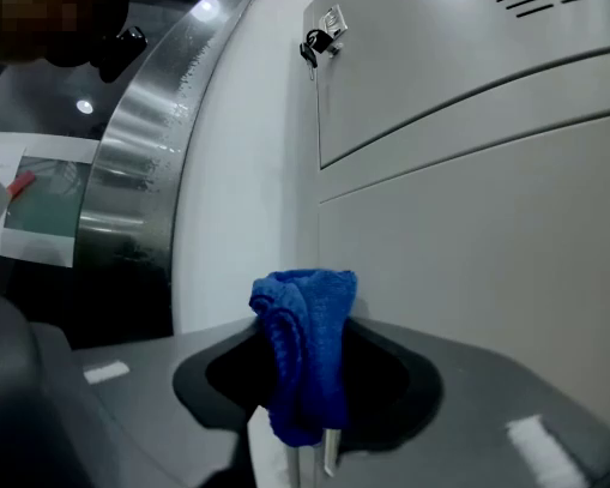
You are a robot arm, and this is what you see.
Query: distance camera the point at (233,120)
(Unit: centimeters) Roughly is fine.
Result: Roughly 17 cm
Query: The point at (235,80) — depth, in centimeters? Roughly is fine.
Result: Roughly 17 cm
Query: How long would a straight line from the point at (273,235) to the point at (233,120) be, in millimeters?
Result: Roughly 137 mm
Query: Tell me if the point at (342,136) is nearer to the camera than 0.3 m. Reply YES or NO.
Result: YES
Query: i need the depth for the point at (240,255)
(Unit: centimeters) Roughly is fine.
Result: Roughly 17 cm
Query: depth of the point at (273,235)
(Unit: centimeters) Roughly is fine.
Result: Roughly 19 cm
